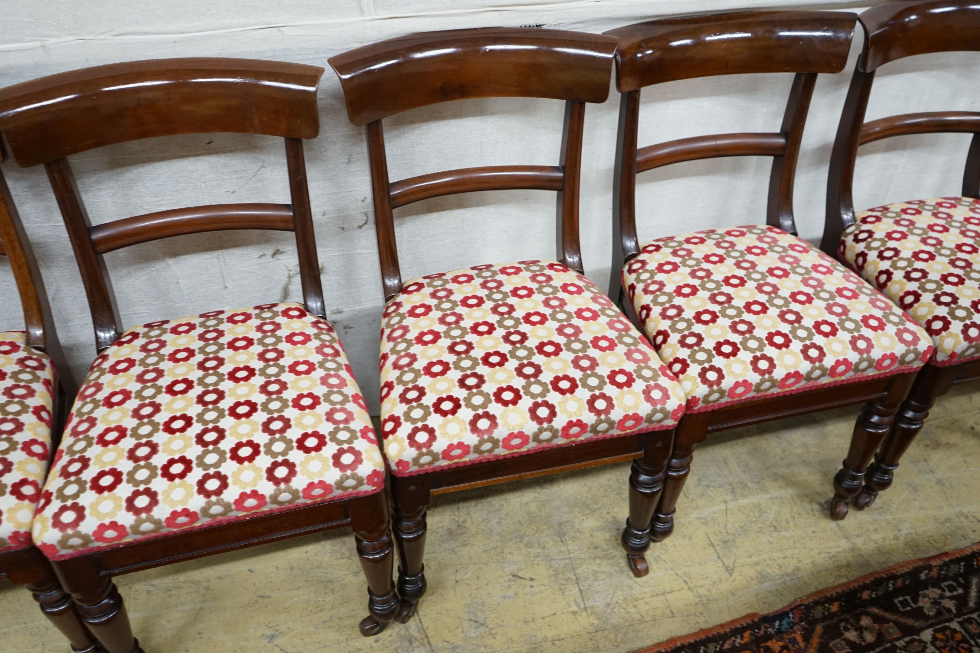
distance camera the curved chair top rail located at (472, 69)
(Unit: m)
1.42 metres.
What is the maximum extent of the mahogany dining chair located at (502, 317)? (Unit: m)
0.86 metres.
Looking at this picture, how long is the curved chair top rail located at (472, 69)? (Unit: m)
0.41 metres.
